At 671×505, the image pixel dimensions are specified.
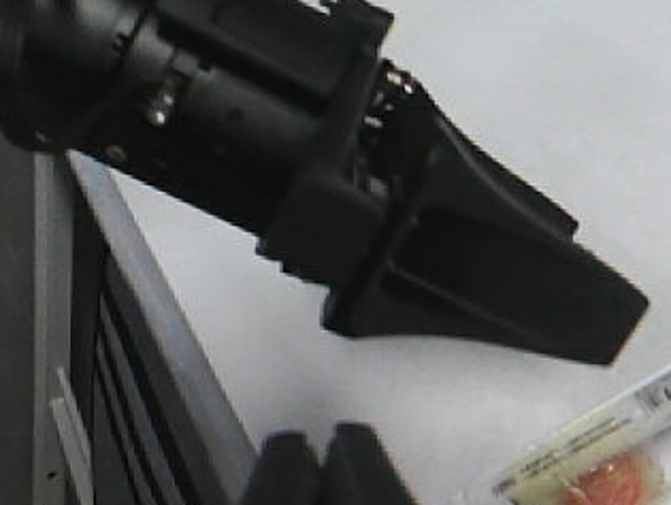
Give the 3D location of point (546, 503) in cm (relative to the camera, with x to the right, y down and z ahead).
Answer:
(7.3, 8.6, 36.3)

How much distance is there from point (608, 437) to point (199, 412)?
0.638 feet

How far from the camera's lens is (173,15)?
0.262 metres

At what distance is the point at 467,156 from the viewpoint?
258 mm

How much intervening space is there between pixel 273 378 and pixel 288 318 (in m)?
0.030

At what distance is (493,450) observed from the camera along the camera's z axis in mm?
386

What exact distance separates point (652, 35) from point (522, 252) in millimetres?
218

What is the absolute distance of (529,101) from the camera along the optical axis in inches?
18.25

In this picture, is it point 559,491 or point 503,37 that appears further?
point 503,37

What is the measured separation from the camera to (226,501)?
17.34 inches

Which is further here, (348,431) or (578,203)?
(578,203)

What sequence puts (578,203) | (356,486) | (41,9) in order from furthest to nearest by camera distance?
(578,203)
(41,9)
(356,486)

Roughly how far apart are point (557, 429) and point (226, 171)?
0.167 meters

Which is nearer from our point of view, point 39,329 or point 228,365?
point 228,365

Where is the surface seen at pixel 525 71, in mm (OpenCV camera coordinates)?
(86, -83, 474)

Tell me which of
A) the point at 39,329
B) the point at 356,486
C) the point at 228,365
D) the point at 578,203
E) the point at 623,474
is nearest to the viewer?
the point at 356,486

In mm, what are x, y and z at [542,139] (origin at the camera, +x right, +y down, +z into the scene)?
(89, -49, 449)

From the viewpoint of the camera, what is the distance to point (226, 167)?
0.278 meters

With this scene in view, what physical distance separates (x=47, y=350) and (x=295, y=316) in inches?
25.77

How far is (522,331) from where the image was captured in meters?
0.271

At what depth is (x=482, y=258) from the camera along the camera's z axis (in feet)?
0.859

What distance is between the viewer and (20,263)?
1.124 metres

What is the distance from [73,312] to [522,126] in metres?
0.679
